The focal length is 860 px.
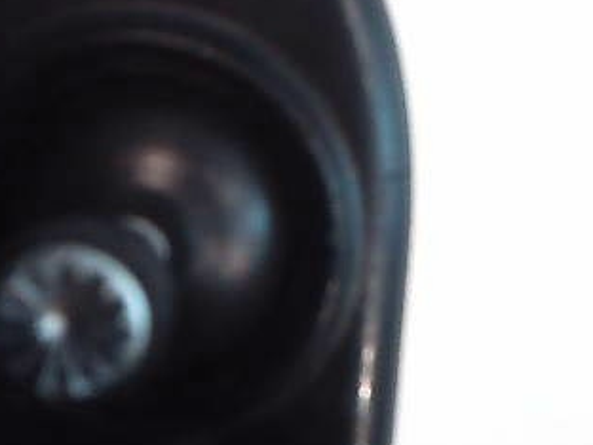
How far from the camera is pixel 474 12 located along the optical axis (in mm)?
96

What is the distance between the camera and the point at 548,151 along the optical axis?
100mm

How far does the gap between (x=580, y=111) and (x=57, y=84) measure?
63 millimetres

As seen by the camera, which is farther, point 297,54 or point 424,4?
point 424,4

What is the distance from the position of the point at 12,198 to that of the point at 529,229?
64mm

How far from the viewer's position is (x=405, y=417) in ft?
0.364

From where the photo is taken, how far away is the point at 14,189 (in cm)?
6.0

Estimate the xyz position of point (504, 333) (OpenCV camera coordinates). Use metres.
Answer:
(0.026, 0.014, 0.107)

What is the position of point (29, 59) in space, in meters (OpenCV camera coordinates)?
(-0.018, -0.011, 0.057)

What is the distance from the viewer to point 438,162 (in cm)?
10.1

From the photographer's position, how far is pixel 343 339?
0.194 feet

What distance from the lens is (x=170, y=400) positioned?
0.195 feet

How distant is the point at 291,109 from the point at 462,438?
6.9cm

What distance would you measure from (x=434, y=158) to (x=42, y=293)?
58mm

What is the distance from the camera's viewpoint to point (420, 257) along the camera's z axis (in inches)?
4.14

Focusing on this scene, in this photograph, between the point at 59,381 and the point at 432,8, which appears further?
the point at 432,8

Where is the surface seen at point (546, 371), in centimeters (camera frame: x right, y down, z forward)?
(3.1, 1.9, 10.9)

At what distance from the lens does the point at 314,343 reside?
0.193 ft

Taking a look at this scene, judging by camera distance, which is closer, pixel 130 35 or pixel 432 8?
pixel 130 35

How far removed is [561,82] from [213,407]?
0.059 m
